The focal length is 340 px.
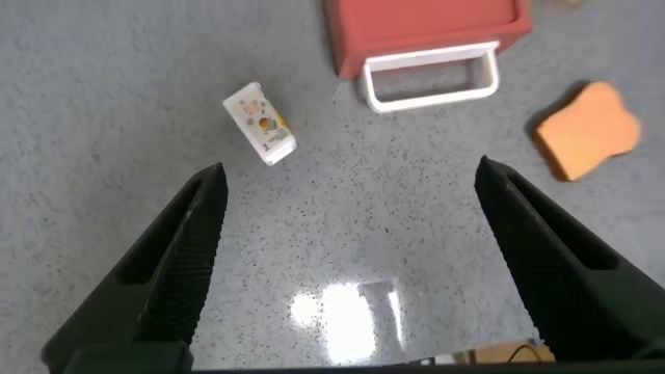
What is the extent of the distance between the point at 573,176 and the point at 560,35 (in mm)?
185

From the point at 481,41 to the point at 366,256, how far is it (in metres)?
0.264

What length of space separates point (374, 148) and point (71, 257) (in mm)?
359

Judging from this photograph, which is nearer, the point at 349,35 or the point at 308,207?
the point at 349,35

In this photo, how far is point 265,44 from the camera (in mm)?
394

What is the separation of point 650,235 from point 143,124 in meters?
0.639

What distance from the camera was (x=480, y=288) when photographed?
15.89 inches

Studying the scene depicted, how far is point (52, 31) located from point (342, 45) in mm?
328

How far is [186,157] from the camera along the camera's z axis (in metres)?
0.379

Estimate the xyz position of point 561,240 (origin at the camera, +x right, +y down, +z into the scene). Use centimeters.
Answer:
(5.6, 1.3, 7.9)

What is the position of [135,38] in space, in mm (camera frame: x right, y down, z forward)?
(-219, -169, 382)

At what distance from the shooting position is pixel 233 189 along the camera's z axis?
1.253 feet

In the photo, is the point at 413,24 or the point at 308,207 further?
the point at 308,207

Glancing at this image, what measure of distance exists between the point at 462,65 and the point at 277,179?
267 millimetres

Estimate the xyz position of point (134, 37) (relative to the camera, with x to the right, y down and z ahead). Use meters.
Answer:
(-0.220, -0.170, 0.382)

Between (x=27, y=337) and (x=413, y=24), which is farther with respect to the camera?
(x=27, y=337)

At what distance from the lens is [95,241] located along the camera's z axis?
36.5 centimetres

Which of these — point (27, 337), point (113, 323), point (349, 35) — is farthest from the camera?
point (27, 337)

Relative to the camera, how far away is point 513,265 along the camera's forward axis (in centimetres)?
9.7

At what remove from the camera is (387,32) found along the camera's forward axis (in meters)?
0.329

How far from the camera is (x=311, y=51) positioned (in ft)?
1.308

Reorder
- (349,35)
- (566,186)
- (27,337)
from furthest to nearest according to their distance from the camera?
(566,186) → (27,337) → (349,35)

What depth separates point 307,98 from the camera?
1.296 ft
